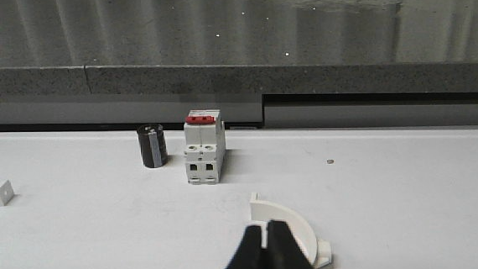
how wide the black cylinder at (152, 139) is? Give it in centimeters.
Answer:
around 2.8 cm
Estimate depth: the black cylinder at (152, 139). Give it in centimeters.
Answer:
around 48.1 cm
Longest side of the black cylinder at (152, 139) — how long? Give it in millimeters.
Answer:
around 53 mm
